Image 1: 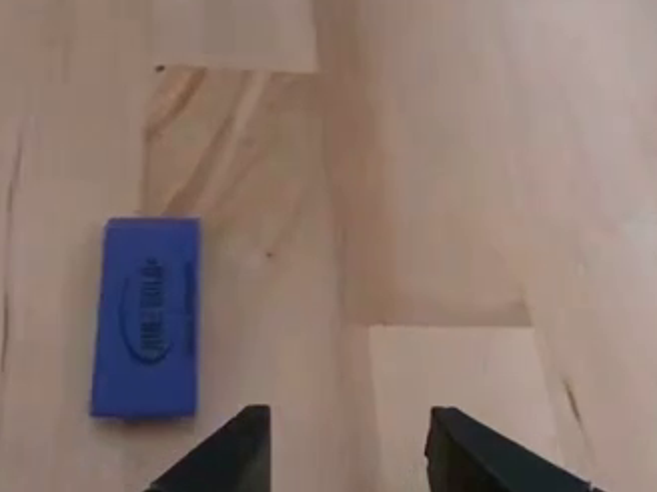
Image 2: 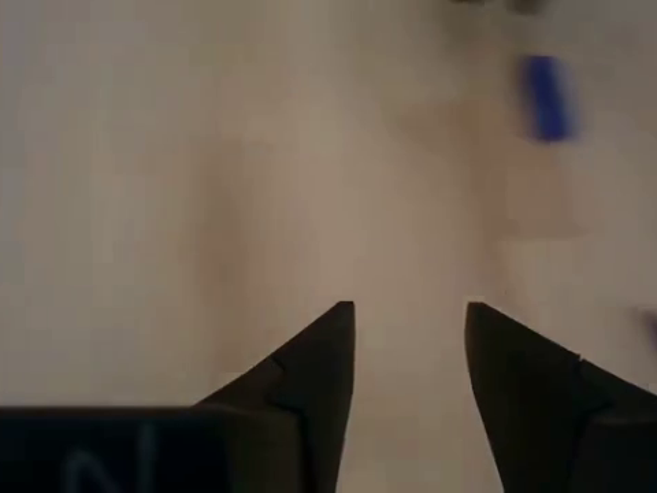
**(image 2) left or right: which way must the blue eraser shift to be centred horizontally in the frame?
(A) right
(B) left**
B

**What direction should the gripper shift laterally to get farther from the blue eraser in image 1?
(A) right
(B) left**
A

